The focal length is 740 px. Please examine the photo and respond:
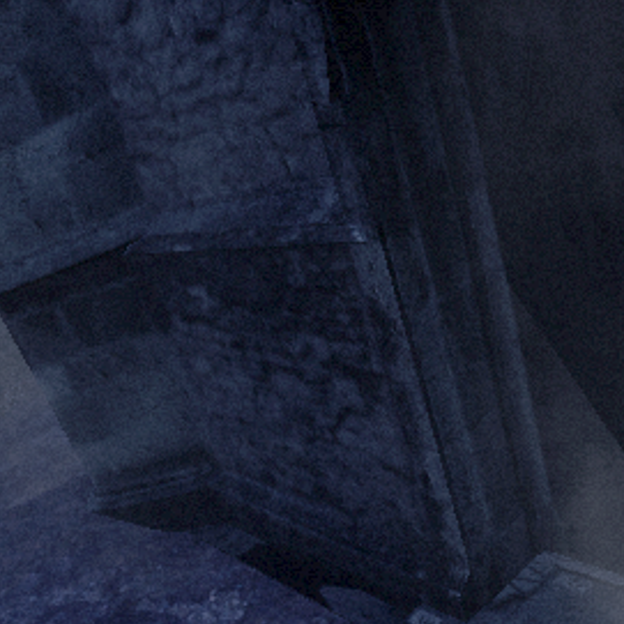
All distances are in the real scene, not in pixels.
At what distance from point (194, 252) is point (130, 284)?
1.02 m

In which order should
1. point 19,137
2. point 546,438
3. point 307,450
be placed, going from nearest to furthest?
point 546,438, point 307,450, point 19,137

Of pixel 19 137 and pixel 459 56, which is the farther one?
pixel 19 137

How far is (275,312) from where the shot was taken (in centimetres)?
423

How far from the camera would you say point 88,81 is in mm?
4975

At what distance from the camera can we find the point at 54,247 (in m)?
5.33

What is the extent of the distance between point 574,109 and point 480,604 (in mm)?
2499

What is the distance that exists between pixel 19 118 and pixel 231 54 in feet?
6.36

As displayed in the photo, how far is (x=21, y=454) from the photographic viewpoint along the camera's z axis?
8.87 m

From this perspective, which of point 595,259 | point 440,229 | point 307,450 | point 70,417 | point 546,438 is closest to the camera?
point 595,259

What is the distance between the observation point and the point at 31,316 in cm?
547

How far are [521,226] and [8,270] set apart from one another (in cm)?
364

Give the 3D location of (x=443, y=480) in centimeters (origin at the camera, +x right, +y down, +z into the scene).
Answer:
(64, 87, 383)

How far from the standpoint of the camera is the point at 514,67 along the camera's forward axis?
3.32m

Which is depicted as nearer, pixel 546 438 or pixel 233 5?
pixel 233 5

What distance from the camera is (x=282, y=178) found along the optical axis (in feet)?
13.4

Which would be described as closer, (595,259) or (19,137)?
(595,259)

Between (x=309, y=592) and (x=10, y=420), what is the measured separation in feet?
23.1

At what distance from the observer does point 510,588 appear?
4190 millimetres

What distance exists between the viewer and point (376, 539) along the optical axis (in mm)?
4490

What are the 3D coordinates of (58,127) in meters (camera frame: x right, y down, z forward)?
(-1.74, -1.23, 5.08)

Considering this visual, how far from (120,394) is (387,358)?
2766mm

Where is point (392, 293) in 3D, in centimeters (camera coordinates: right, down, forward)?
(33, -5, 350)
